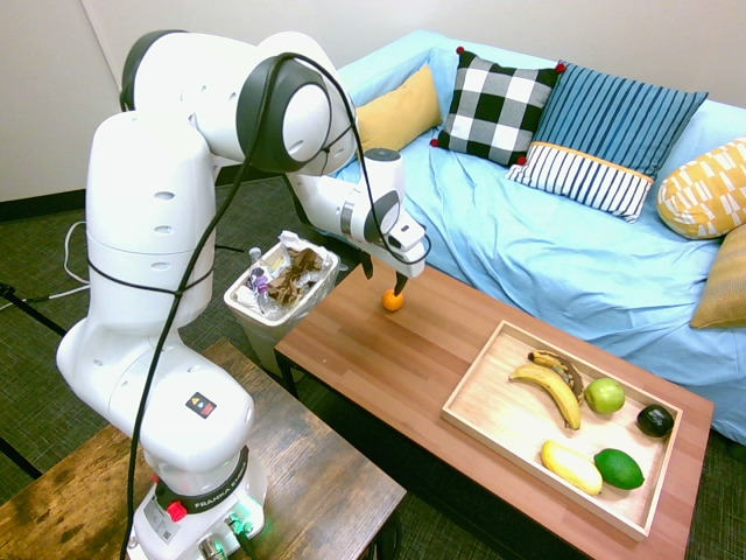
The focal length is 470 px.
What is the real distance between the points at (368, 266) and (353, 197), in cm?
30.0
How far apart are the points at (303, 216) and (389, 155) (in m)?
0.192
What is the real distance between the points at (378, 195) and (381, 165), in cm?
5.7
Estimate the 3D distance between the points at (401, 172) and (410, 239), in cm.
13.7
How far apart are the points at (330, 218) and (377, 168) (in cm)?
12.1
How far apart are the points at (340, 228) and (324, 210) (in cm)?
4.2
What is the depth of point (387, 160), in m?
0.838
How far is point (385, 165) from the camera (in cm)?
83.1
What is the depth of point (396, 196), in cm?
84.9
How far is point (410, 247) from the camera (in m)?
0.930
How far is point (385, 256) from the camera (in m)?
1.008
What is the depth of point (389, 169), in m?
0.834
